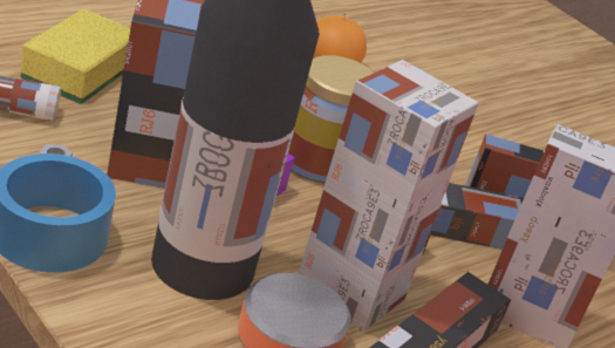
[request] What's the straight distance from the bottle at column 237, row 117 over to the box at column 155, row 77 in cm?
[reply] 16.8
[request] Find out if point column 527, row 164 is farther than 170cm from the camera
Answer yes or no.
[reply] No.
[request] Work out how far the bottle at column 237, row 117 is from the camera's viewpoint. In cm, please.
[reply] 77.1
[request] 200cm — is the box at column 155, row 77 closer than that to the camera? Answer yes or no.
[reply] Yes.
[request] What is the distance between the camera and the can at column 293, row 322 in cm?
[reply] 81.5
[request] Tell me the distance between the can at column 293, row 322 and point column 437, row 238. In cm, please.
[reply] 24.6
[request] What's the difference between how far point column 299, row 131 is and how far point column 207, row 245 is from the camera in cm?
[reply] 18.6
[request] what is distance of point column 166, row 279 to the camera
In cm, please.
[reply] 86.8
